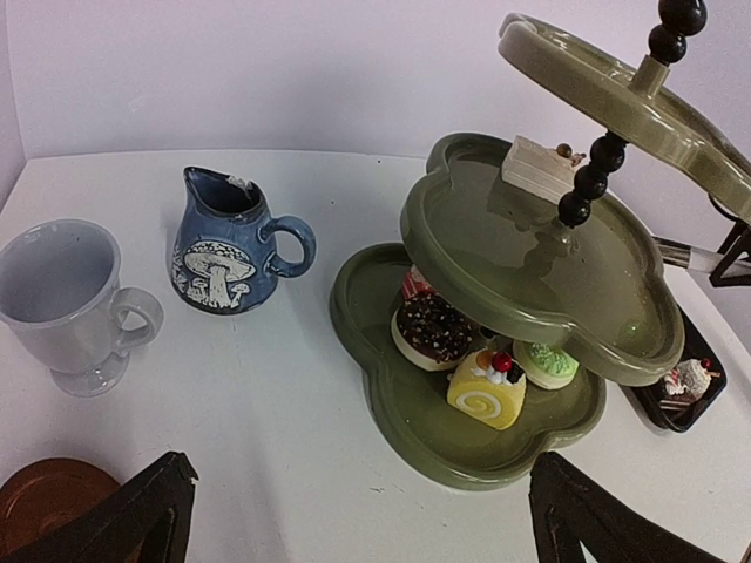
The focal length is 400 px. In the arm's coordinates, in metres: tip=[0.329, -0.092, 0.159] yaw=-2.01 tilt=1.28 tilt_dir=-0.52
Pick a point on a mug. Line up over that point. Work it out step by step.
Mug: at (72, 327)
Where the gripper would land: (293, 552)
Offset right in the image ≈ -0.138 m
Offset up in the image ≈ 0.072 m
Image right, in the arm's axes = (cos(yaw), sin(yaw)) = (cos(-2.01), sin(-2.01)) = (-0.425, -0.905)
Image up, in the arm's axes = (-sin(yaw), cos(yaw)) = (0.905, -0.425)
Move = offset right * image right + offset up * image up = -0.138 * (-0.425, -0.905) + 0.072 * (0.905, -0.425) = (0.124, 0.094) m
New position = tip + move = (0.329, -0.092) + (0.124, 0.094) = (0.453, 0.002) m
Length of the move = sqrt(0.124^2 + 0.094^2) = 0.156 m
Lined up to begin with (within 0.02 m)? 0.156 >= 0.02, so no
